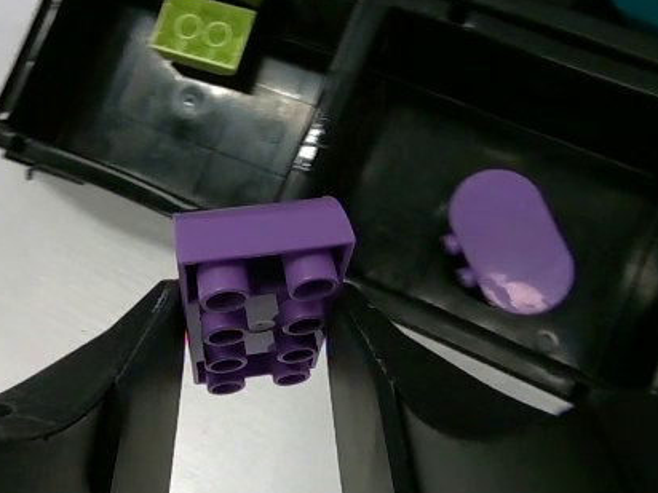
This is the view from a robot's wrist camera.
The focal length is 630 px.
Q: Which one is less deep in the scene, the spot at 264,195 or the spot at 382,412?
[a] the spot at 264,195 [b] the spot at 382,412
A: [b] the spot at 382,412
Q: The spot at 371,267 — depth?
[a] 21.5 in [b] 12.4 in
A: [b] 12.4 in
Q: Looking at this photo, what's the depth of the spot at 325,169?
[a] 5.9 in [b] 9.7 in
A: [b] 9.7 in
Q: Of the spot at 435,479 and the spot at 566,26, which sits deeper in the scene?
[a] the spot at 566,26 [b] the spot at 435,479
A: [a] the spot at 566,26
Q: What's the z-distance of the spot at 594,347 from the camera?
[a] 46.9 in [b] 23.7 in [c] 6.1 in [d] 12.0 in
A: [d] 12.0 in
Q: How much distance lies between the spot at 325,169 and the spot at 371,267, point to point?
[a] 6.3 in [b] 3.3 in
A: [b] 3.3 in
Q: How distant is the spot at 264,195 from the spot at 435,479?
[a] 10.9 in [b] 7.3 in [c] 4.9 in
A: [a] 10.9 in
